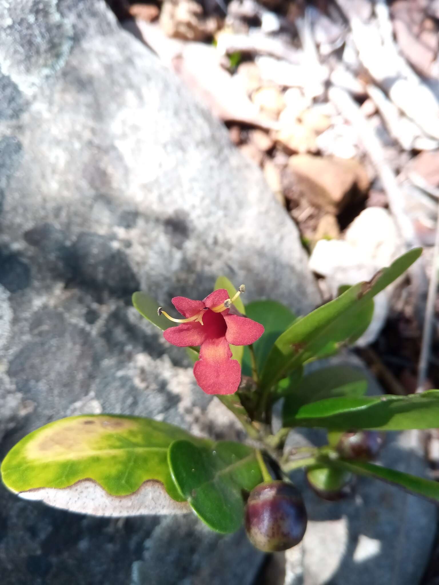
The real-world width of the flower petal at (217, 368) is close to 0.4 inches.
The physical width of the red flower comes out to 0.8 inches.
